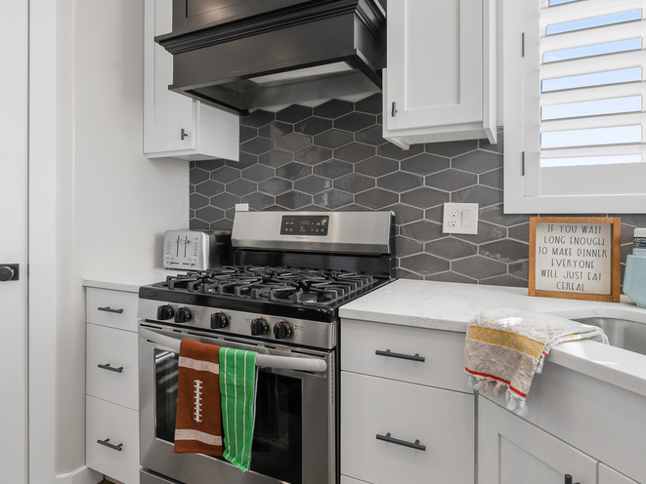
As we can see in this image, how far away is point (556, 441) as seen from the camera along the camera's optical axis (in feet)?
3.50

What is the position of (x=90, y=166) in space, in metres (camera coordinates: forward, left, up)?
(1.97, 1.05, 0.34)

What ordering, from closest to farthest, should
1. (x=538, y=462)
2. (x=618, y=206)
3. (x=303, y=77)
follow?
(x=538, y=462) → (x=618, y=206) → (x=303, y=77)

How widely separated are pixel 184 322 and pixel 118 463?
0.79m

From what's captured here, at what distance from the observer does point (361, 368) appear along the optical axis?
55.9 inches

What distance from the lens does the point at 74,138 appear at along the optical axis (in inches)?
74.5

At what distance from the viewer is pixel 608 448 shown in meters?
0.95

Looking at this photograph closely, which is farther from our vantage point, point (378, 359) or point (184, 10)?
point (184, 10)

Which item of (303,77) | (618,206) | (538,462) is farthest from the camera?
(303,77)

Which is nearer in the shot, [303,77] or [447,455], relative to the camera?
[447,455]

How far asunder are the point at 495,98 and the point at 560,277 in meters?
0.66

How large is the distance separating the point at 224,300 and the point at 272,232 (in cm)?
69

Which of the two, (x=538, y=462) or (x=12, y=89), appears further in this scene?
(x=12, y=89)

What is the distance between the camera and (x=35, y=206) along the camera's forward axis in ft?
6.01

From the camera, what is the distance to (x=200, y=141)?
6.95 ft

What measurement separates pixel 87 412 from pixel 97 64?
1573 millimetres

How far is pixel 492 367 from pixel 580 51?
1.21 metres

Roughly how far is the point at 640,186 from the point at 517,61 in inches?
24.2

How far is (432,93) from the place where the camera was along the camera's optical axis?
1.65m

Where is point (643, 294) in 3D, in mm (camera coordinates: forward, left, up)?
(1409, -931, -148)

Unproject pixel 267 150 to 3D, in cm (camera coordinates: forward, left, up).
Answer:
(233, 30, 48)

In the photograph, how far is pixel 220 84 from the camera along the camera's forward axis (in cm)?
194

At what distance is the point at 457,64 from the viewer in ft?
5.26
